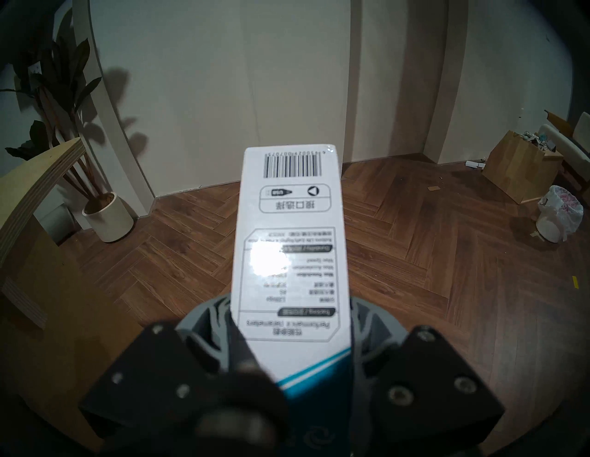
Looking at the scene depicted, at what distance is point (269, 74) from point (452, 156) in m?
1.460

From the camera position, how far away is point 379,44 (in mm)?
1155

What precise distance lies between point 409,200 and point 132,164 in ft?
5.496

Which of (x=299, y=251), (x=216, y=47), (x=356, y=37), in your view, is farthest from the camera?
(x=356, y=37)

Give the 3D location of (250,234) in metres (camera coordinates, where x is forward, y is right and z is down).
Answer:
(0.089, -0.016, 0.002)

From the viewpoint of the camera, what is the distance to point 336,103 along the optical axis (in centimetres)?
117.5

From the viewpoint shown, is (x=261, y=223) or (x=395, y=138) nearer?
(x=261, y=223)

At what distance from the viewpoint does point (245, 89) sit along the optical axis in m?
1.190

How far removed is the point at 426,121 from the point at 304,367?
1987mm

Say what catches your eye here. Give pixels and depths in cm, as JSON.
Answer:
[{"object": "carton", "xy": [288, 255], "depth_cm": 8.5}]

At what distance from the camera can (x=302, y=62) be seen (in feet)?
3.302

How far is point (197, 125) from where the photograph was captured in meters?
1.262

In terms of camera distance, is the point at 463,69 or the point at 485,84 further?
the point at 485,84

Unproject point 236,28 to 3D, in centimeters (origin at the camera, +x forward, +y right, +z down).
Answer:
(97.4, -27.8, -101.4)

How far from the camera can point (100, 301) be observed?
1.008 ft

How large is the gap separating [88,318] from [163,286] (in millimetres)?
752

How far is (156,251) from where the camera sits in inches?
43.83

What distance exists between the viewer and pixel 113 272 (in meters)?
1.020
